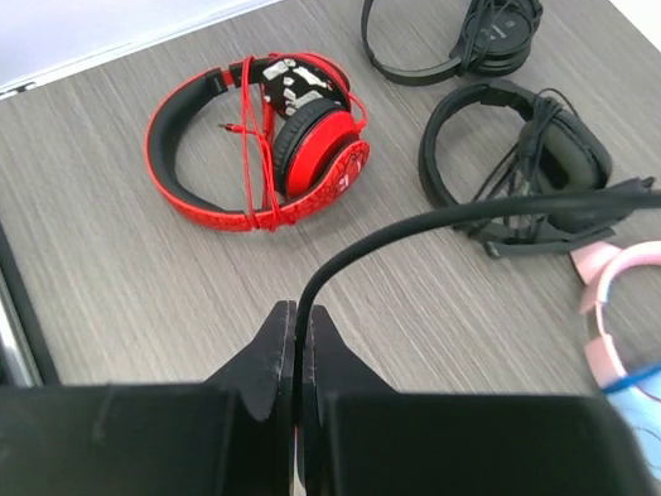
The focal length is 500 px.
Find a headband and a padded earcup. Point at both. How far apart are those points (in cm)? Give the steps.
Headband: at (602, 261), depth ≈ 42.6 cm
Padded earcup: at (315, 110), depth ≈ 38.8 cm
Gap in the image plane ≈ 27.7 cm
Depth gap = 42.6 − 38.8 = 3.8 cm
Distance = √(gap in the image plane² + depth gap²) = √(27.7² + 3.8²) = 28.0 cm
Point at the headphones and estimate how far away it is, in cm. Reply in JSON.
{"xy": [315, 157], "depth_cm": 38.4}
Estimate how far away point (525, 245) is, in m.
0.414
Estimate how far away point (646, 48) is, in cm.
55.8
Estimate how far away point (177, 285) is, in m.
0.417
